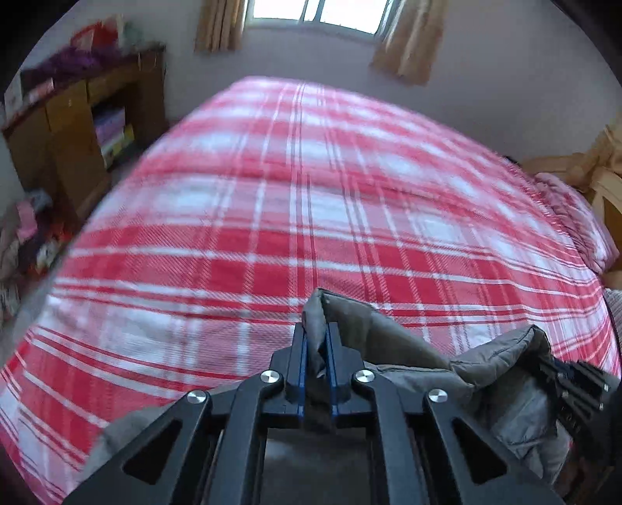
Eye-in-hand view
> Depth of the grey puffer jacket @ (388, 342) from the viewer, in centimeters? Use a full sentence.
The camera sees the grey puffer jacket @ (388, 342) at a depth of 15.2 cm.
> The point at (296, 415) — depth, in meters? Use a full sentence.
The z-distance from the camera to the point at (296, 415) is 0.070 m.
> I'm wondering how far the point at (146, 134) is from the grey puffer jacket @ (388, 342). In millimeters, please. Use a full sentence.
The actual distance between the grey puffer jacket @ (388, 342) and the point at (146, 134) is close to 2029 mm.
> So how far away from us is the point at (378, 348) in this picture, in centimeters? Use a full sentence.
Looking through the camera, the point at (378, 348) is about 15.3 cm away.
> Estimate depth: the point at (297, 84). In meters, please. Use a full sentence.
The depth of the point at (297, 84) is 0.744 m.
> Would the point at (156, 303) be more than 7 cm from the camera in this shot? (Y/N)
Y.
